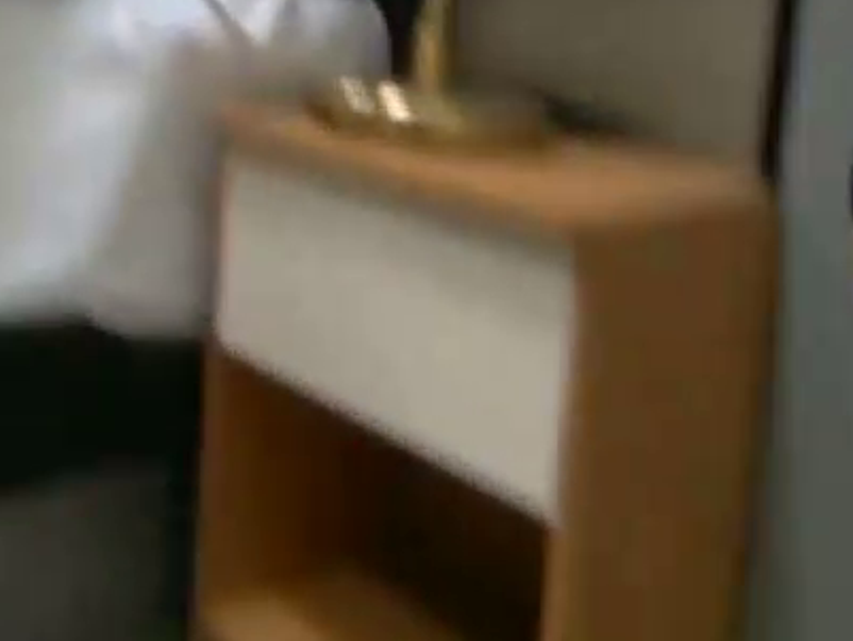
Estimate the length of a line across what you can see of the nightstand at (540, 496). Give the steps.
Actual size ≈ 47.2 cm
Endpoints: (203, 462), (745, 517)
Size in pixels = √((745 − 203)² + (517 − 462)²) = 545 px
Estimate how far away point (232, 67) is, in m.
0.91
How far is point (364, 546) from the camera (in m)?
1.10
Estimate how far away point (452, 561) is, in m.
1.09
